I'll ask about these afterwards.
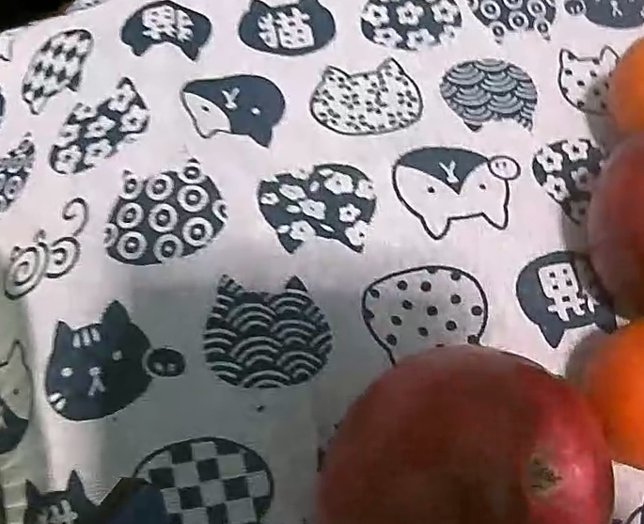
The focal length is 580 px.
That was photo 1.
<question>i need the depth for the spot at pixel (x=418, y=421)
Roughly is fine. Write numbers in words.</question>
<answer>Four inches.</answer>
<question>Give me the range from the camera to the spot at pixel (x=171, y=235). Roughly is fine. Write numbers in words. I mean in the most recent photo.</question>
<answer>Seven inches.</answer>
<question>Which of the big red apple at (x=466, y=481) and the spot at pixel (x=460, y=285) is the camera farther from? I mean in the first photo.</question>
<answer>The spot at pixel (x=460, y=285).</answer>
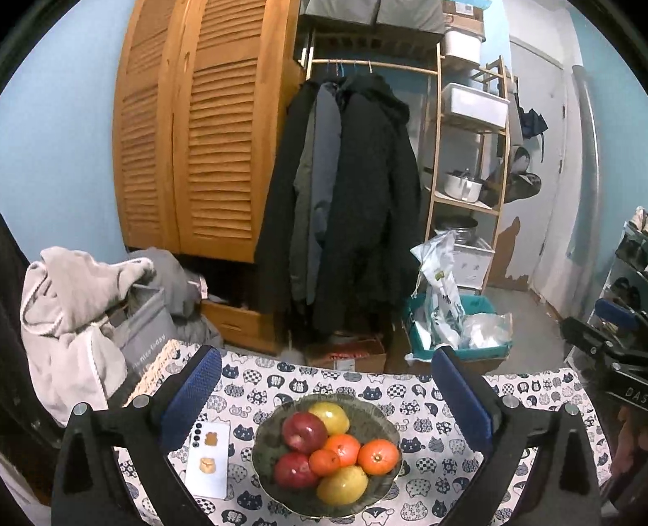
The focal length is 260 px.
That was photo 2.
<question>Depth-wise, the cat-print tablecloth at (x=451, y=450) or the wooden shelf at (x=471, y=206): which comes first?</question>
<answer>The cat-print tablecloth.</answer>
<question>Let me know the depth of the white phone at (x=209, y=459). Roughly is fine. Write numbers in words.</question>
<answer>Twelve inches.</answer>
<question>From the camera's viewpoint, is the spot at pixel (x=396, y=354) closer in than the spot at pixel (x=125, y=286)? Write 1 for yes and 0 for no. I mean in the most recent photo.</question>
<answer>0</answer>
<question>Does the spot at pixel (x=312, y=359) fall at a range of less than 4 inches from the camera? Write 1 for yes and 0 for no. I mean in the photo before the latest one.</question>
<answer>0</answer>
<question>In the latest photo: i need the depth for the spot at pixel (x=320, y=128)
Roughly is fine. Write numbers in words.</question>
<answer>Twenty-four inches.</answer>
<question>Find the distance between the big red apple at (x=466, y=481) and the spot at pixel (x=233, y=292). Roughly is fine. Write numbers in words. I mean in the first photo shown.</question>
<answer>Four inches.</answer>
